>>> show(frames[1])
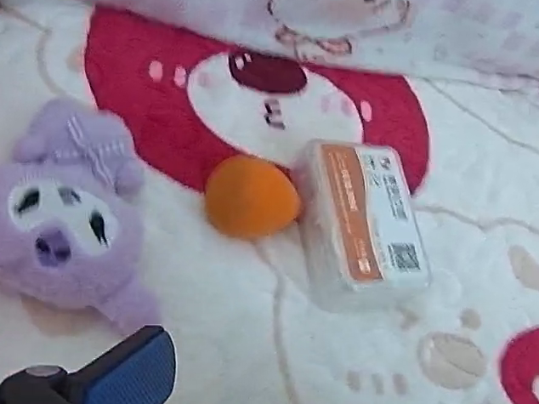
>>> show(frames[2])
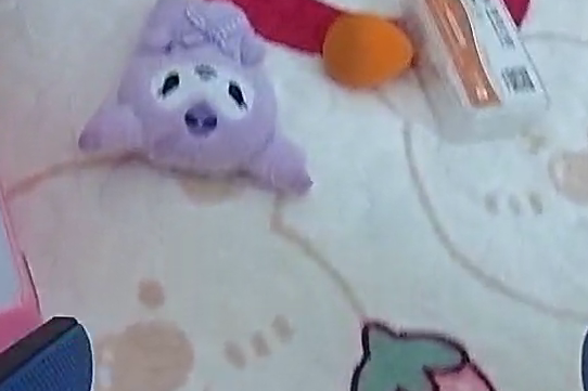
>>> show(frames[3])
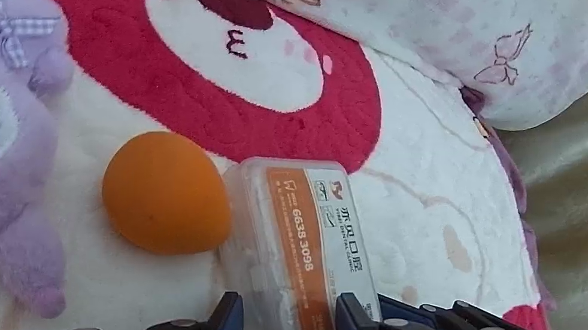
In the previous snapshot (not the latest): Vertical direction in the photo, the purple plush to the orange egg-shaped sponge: up.
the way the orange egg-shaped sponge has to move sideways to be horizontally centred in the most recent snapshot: right.
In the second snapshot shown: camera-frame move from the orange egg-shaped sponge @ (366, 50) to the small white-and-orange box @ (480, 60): 63 mm right, 3 mm down and 16 mm forward
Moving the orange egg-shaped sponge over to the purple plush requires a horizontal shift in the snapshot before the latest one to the left.
